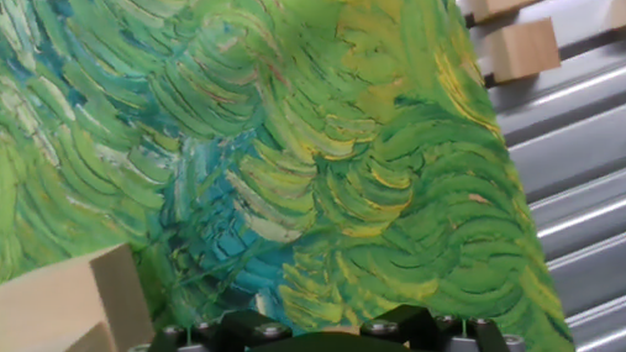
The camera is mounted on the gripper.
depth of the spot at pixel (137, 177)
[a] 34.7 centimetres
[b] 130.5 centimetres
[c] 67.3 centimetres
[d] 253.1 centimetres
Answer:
[a]
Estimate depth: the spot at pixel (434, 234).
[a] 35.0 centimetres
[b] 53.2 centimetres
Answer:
[a]
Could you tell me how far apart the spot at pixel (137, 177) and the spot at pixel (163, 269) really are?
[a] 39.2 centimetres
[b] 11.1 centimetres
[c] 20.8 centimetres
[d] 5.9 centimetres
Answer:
[d]
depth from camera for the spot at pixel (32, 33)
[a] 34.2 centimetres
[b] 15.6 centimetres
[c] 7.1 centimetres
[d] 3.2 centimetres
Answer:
[a]
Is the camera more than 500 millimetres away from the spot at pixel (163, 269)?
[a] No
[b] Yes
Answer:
[a]
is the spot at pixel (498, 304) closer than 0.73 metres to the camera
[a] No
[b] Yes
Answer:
[b]
